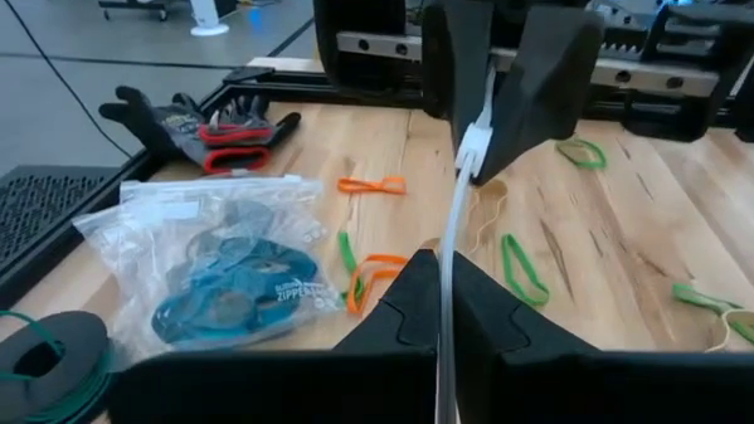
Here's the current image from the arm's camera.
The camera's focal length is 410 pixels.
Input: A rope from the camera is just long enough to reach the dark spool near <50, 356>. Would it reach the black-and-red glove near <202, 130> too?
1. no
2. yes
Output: 1.
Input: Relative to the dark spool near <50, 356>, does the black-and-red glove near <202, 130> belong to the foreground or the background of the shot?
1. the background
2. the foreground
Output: 1.
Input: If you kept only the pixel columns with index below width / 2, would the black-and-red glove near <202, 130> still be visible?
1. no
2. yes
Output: 2.
